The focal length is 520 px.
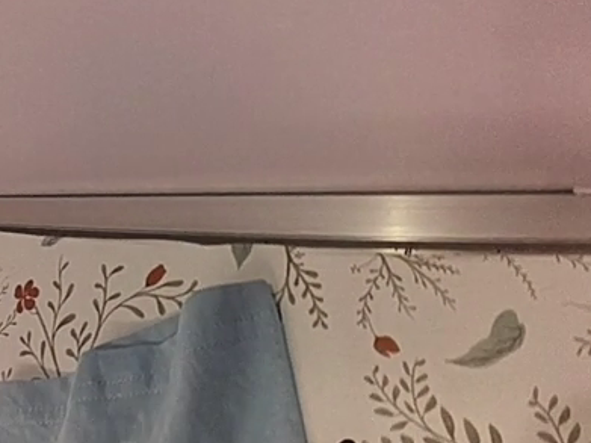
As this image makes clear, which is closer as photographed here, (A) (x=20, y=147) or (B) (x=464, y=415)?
(B) (x=464, y=415)

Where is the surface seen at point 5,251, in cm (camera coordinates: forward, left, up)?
(25.7, 16.2, -1.8)

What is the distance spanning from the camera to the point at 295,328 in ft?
0.62

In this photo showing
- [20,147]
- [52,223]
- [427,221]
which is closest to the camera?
[427,221]

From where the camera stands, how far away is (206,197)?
9.10 inches

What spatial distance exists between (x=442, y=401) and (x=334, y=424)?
1.46 inches

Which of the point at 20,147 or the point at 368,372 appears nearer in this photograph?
the point at 368,372

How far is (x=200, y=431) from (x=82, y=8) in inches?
5.66

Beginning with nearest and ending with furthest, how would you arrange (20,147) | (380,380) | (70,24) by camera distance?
(70,24) → (380,380) → (20,147)

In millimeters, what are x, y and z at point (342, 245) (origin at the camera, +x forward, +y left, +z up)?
(199, -18, -9)

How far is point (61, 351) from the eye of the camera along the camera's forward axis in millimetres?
214

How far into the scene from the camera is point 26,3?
0.14m

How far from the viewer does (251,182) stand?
21.7cm

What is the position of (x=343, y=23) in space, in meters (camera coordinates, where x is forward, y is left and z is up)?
(0.131, -0.014, 0.052)

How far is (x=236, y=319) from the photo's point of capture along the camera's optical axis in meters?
0.19

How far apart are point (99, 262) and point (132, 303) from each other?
0.03 meters

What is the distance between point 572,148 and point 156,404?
0.17 metres

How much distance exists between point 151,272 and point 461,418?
140mm

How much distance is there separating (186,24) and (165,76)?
0.088 ft

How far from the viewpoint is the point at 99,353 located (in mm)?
200

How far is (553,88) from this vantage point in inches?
5.36

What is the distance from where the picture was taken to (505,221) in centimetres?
18.2

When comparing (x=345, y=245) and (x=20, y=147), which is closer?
(x=345, y=245)
